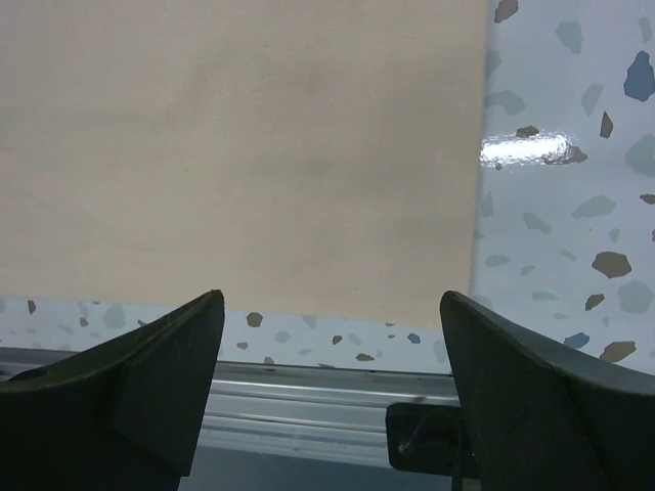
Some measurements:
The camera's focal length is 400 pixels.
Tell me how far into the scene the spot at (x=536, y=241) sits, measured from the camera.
Approximately 0.231 metres.

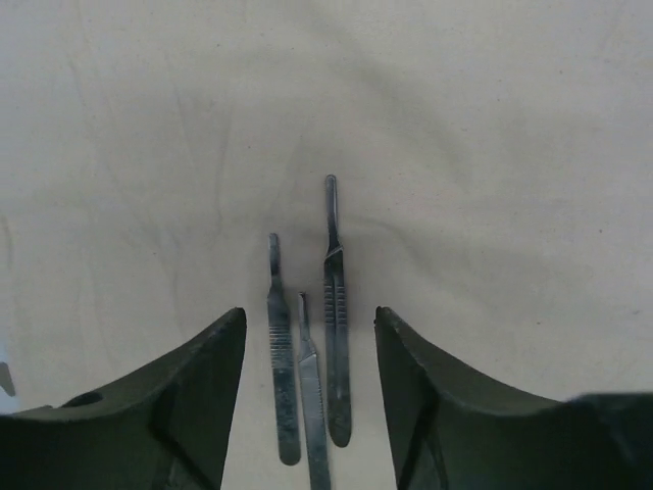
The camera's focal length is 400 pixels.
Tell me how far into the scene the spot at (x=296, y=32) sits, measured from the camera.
Approximately 0.143 metres.

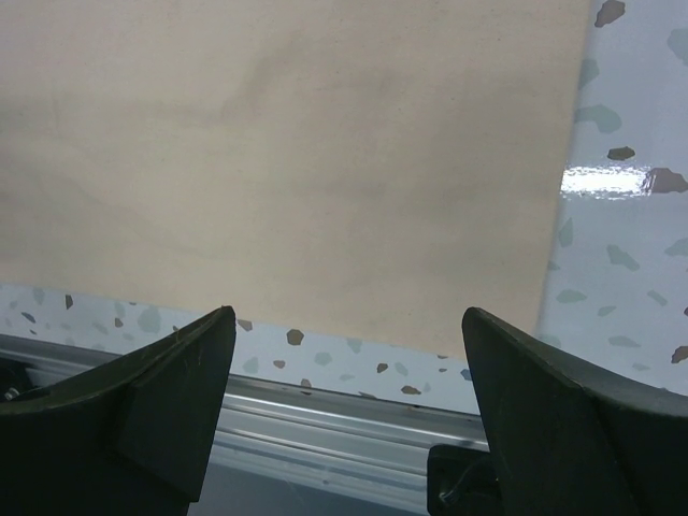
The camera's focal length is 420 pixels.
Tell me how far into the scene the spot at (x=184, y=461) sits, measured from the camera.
Approximately 0.103 metres.

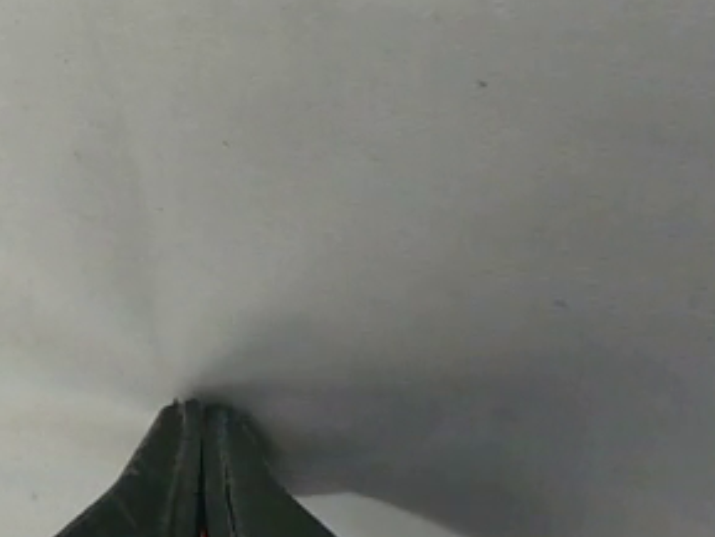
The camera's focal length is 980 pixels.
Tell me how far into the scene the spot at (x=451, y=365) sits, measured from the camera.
Approximately 0.125 metres.

